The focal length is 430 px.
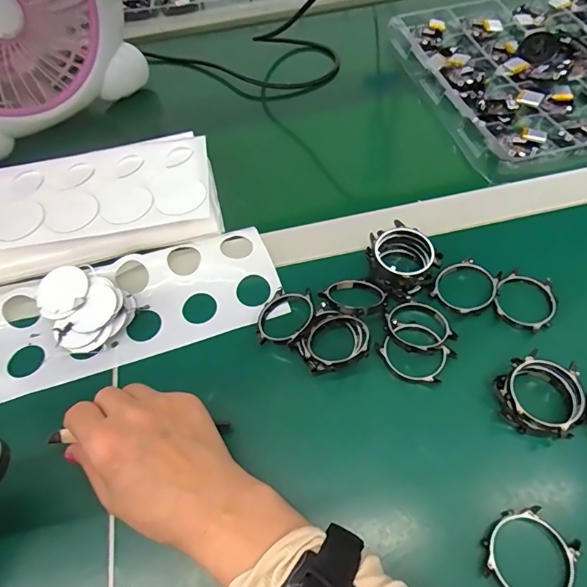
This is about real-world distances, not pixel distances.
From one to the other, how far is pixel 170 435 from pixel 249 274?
0.515 ft

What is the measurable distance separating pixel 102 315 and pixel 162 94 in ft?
1.183

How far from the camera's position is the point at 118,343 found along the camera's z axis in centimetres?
34.2

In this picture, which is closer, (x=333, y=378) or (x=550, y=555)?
(x=550, y=555)

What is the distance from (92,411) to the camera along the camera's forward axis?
0.265 meters

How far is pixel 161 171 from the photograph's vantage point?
0.396 m

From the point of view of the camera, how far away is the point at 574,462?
11.12 inches

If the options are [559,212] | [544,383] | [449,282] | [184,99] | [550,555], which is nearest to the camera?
[550,555]

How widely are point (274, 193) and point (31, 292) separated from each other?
0.369m

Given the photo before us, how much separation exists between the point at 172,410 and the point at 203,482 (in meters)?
0.047

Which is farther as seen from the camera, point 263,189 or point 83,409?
point 263,189

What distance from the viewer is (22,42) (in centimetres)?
44.3

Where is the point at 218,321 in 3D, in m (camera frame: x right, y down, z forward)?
(-0.061, 0.023, 0.354)

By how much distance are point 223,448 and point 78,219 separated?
235 mm

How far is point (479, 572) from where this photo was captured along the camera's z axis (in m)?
0.256

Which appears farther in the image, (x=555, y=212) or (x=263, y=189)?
(x=263, y=189)

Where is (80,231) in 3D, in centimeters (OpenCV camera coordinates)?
(-17.5, -5.1, 35.7)

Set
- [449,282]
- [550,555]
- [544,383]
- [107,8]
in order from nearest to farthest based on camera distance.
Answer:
[550,555] < [544,383] < [449,282] < [107,8]

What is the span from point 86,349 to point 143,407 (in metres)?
0.107

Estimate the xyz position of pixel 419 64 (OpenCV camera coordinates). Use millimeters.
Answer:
(149, -272, 514)

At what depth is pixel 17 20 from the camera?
15.96 inches

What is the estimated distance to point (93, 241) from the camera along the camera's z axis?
36.6 centimetres

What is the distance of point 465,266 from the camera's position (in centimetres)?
35.7
